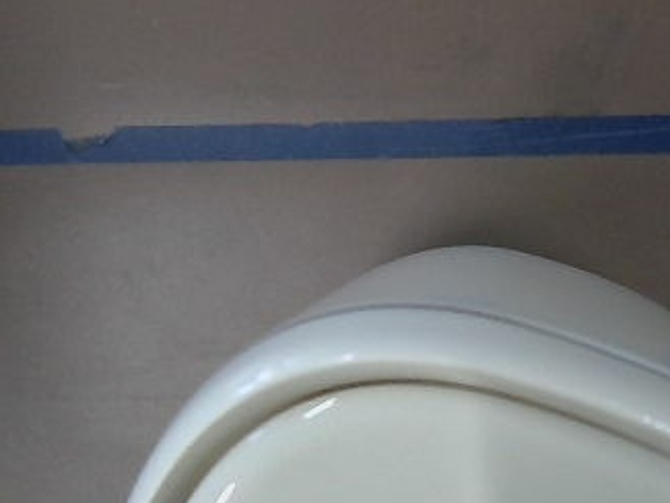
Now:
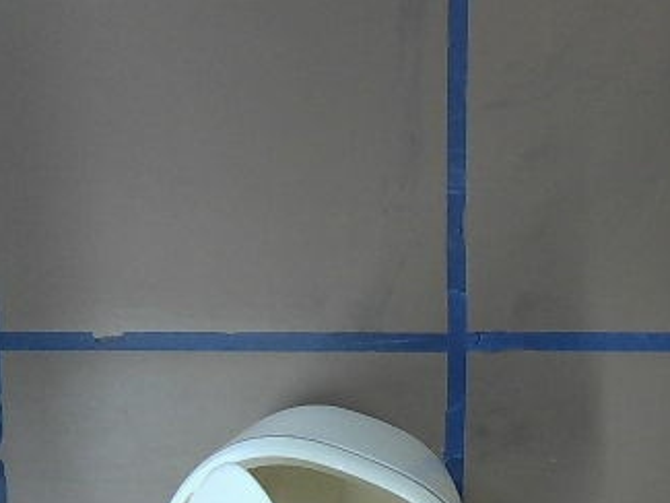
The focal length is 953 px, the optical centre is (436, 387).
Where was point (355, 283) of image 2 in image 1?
[549, 15]
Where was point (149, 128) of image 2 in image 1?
out of view
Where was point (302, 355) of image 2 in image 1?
[444, 165]
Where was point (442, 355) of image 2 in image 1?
out of view
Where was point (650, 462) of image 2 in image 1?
out of view
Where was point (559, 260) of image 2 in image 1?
out of view
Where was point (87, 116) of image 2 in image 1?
out of view
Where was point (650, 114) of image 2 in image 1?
out of view
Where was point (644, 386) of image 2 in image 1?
out of view
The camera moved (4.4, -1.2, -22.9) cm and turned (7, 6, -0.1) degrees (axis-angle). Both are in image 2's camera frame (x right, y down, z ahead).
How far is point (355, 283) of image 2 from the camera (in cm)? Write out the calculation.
Same point in image 1: (549, 15)
Lens distortion: small
Without the rotation = (549, 15) rotated by (-7, -6, 0.1) degrees = (447, 146)
Parallax in y = 146 − 283 = -137 px
Pixels from centre = 146 − 387 = -241 px
Depth = (focal length × move down − pixels from centre × move ahead) ÷ parallax = (953 × (-1.2) − (-241) × (-22.9)) ÷ (-137) = (-1143.6 − 5518.9) ÷ (-137) = -6662.5 ÷ (-137) = 48.6 cm
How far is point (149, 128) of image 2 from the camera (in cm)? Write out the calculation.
Same point in image 1: out of view, so can't triangulate
Depth ≈ 47.3 cm
